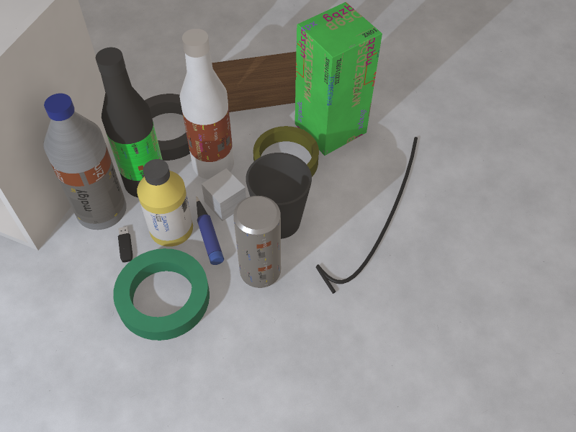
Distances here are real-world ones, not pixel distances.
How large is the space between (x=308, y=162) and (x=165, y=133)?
8.61 inches

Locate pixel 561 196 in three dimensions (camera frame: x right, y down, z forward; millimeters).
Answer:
(383, -27, 908)

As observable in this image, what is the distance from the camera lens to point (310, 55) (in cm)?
83.4

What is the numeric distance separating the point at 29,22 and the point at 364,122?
0.47 metres

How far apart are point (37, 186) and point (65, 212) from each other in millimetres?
87

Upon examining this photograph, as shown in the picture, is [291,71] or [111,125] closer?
[111,125]

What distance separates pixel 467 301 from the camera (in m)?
0.82

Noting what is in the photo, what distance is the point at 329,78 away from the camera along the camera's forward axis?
82.2 centimetres

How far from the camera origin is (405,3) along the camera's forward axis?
1.14 meters

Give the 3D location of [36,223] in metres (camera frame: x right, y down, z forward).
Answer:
(-0.322, 0.010, 0.830)

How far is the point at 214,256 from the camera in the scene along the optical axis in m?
0.83

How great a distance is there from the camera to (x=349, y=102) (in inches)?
34.82

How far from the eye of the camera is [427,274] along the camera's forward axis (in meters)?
0.84

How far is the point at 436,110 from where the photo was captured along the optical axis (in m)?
1.00

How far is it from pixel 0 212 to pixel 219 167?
0.30 metres

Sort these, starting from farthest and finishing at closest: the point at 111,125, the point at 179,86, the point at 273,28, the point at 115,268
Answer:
the point at 273,28 > the point at 179,86 > the point at 115,268 > the point at 111,125
